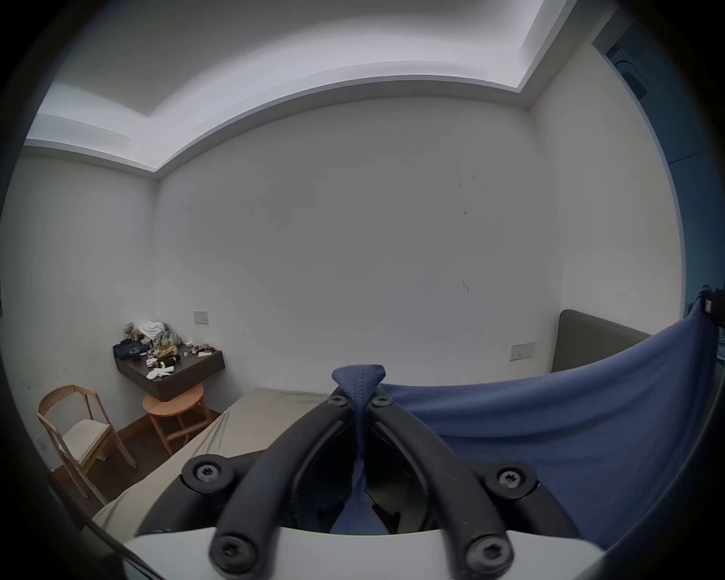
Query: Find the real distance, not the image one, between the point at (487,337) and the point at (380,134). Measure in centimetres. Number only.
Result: 130.2
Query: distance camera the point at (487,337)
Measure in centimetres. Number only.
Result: 104.6
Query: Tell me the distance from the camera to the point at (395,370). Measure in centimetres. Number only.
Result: 114.2
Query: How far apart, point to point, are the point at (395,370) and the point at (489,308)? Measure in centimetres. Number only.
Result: 62.4
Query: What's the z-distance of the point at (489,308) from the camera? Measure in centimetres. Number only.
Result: 103.2
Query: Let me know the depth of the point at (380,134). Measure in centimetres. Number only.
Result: 102.6
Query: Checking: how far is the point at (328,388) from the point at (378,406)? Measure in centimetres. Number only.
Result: 127.7
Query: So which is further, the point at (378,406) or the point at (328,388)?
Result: point at (328,388)
